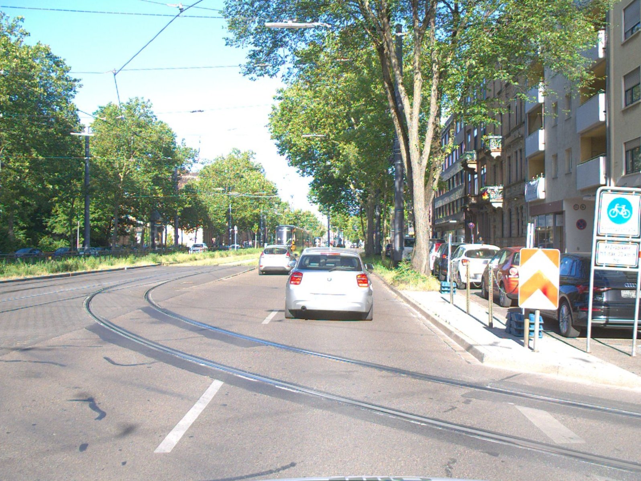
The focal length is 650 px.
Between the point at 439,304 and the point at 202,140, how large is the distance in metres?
21.5

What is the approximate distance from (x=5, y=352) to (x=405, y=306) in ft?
31.4

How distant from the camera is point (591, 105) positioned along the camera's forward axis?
30226 mm

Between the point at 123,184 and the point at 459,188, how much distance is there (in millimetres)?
35733

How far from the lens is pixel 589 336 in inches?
427

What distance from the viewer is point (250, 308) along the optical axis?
14.5 m

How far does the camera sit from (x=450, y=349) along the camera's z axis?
893 centimetres

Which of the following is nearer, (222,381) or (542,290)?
(222,381)

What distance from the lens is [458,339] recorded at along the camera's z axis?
999cm

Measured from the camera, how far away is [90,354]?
8.66m

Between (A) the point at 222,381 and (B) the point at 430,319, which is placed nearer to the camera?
(A) the point at 222,381

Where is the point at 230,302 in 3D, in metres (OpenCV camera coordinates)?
(-2.21, 1.44, 16.01)

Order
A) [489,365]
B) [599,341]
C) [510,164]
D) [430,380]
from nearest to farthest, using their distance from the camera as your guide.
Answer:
[430,380] → [489,365] → [599,341] → [510,164]

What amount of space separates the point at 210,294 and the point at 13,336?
8826 mm

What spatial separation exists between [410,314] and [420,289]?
6290 millimetres

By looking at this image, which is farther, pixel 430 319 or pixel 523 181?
pixel 523 181

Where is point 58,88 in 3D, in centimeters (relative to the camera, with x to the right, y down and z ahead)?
(-2060, -1141, 5170)

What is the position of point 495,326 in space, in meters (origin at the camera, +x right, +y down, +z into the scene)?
(3.00, 1.40, 10.96)

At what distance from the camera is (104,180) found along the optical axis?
6765 centimetres

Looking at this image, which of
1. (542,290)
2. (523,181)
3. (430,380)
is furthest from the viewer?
(523,181)

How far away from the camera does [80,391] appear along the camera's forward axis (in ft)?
21.3

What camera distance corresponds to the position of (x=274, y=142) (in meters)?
57.9

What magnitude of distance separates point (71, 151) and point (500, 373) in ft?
191
